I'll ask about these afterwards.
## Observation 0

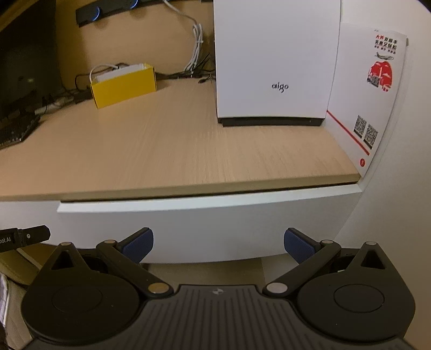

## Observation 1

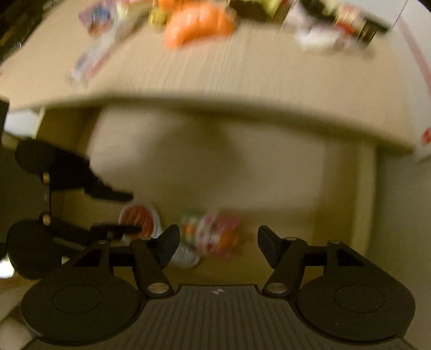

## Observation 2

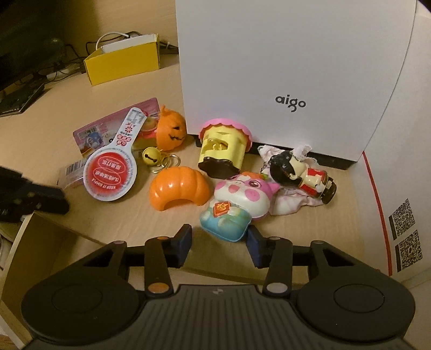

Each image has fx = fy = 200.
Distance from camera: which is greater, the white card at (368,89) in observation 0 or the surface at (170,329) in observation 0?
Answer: The white card at (368,89) in observation 0
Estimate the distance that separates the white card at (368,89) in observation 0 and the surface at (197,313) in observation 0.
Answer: 27.6 centimeters
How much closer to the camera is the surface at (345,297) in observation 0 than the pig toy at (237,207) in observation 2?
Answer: 10.3 centimeters
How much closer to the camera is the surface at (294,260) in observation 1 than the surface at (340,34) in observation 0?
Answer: 11.0 centimeters
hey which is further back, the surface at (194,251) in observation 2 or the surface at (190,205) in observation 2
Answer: The surface at (190,205) in observation 2
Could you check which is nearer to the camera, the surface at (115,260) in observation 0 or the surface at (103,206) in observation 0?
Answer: The surface at (115,260) in observation 0
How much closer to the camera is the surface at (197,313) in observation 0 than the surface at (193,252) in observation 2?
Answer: 12.1 centimeters
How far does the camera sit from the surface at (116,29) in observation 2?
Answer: 43.8 centimeters
